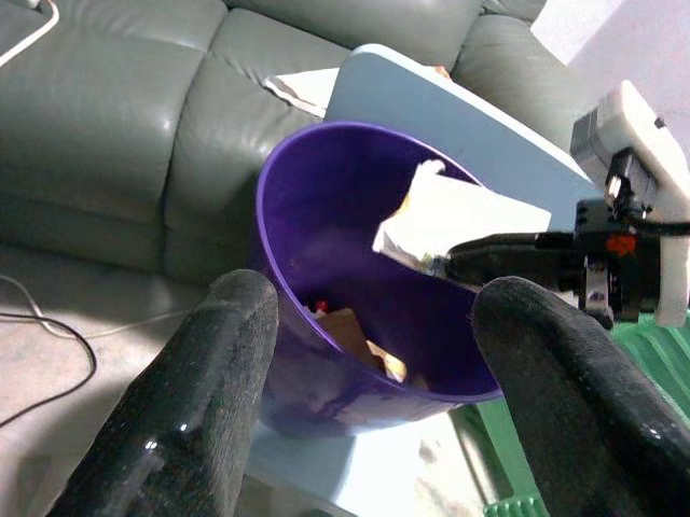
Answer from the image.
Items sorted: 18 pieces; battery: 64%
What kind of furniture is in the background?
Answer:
A grey-green leather-look sofa
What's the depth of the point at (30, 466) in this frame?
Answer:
24.7 inches
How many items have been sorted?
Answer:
18 pieces
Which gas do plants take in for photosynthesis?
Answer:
Carbon dioxide
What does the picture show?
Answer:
A robot arm holds a crumpled white item over an open purple bin with some things inside, in front of a grey-green sofa.
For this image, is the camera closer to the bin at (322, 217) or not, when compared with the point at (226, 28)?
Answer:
yes
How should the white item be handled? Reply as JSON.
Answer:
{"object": "white item", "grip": "gentle pinch", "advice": "hold it over the bin's opening, then release it"}
